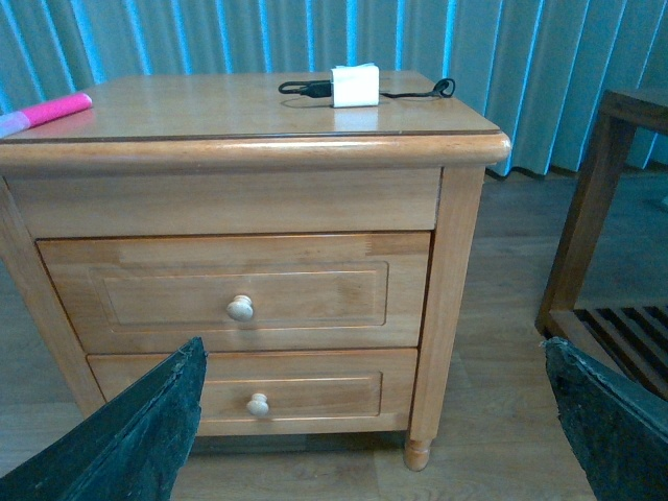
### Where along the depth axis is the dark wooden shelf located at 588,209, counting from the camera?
Its depth is about 69.9 centimetres.

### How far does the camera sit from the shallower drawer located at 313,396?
Looks like 50.7 centimetres.

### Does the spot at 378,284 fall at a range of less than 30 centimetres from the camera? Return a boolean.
false

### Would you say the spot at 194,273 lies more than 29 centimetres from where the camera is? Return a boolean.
true

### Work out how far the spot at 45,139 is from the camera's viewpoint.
Close to 34.5 centimetres.

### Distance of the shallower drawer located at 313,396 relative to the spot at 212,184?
Roughly 28.7 centimetres.

